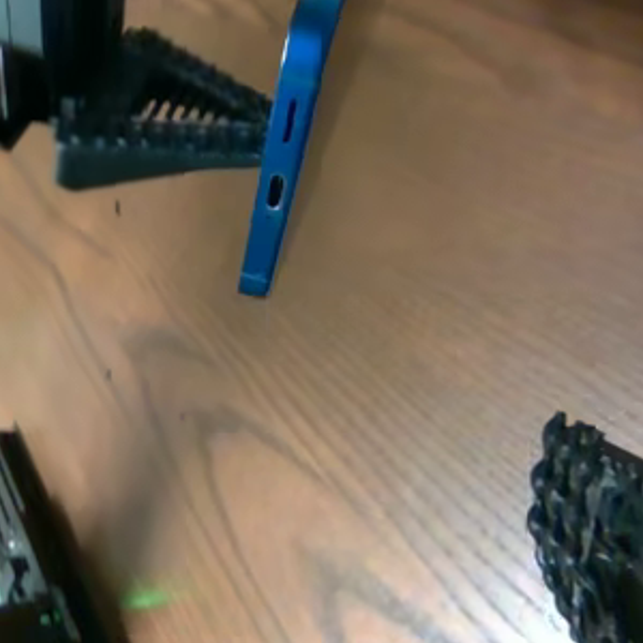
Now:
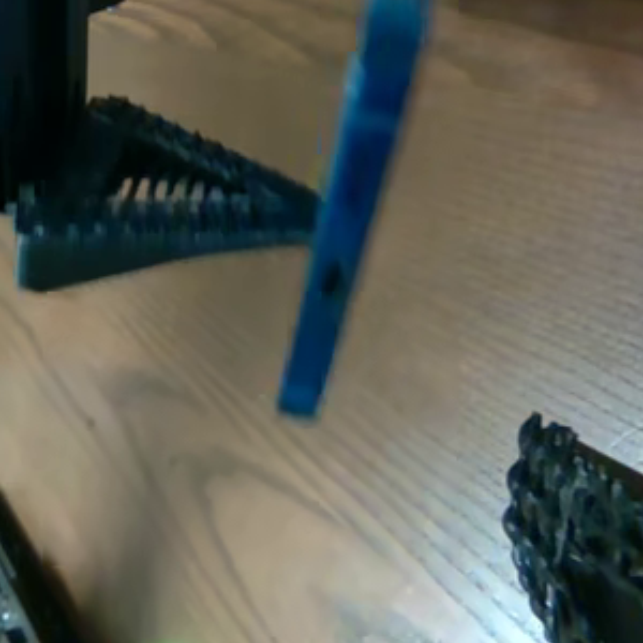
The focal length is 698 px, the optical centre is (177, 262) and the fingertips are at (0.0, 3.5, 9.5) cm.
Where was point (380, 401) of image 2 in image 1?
[378, 376]
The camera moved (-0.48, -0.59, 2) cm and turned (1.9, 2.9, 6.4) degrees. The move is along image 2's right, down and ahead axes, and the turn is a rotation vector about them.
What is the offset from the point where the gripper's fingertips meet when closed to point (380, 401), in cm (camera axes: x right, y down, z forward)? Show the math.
Same point in image 1: (378, 376)
Lens distortion: small
Corrected for the turn = (378, 376) rotated by (-1.9, -2.9, -6.4) degrees = (354, 377)
Shift in x = 354 − 380 = -26 px
Pixels from centre = 354 − 177 = 177 px
Depth = (focal length × move right − pixels from centre × move ahead) ÷ shift = (698 × (-0.48) − 177 × 2) ÷ (-26) = (-335.04 − 354) ÷ (-26) = -689.04 ÷ (-26) = 26.5 cm
Right of the camera = (x − centre x) × depth ÷ focal length = (380 − 177) × 26.5 ÷ 698 = 7.7 cm
Down from the camera = (y − centre y) × depth ÷ focal length = (401 − 262) × 26.5 ÷ 698 = 5.3 cm
Offset = (right, down, depth) − fingertips = (7.7, 5.3, 26.5) − (0.0, 3.5, 9.5) = (7.7, 1.8, 17.0) cm
Would the fingertips close on that exact spot? no
